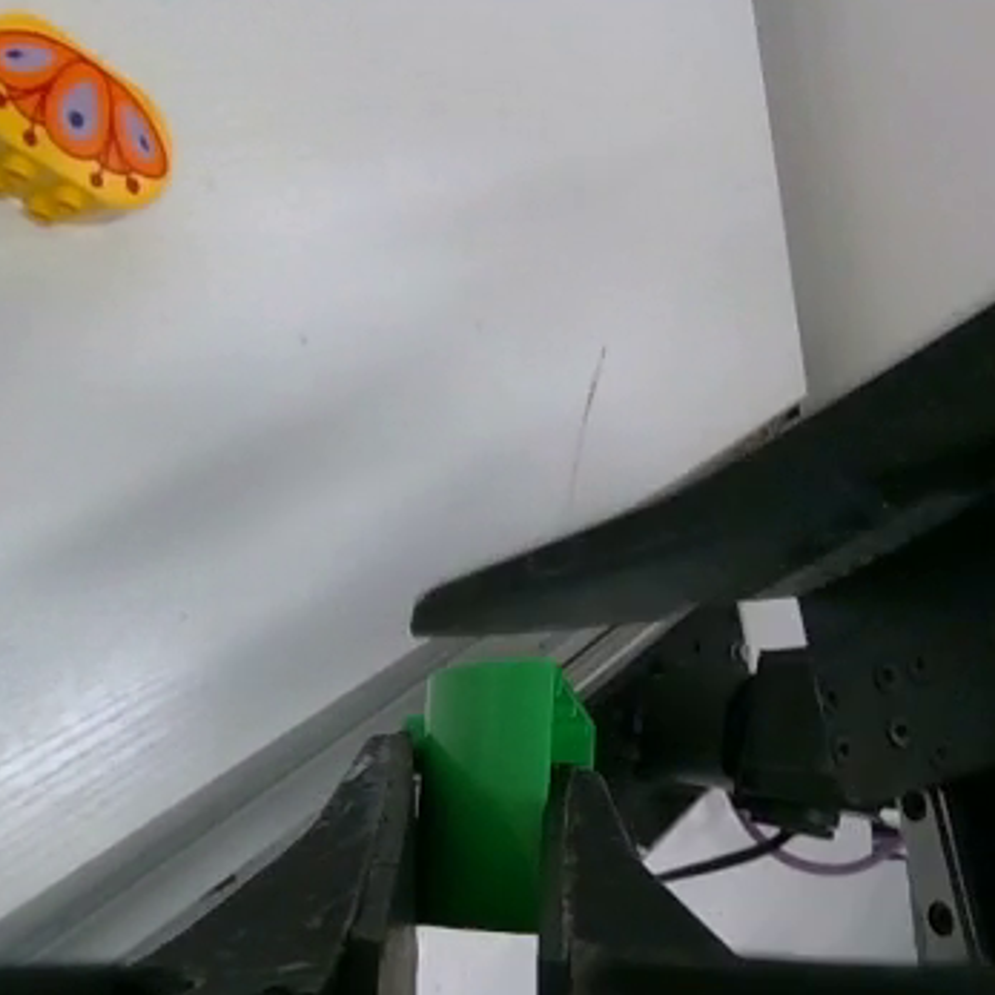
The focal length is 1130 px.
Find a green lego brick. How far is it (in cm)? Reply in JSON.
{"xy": [497, 724], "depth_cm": 13.2}
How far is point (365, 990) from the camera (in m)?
0.090
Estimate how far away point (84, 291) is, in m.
0.361
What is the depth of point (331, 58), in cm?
42.7
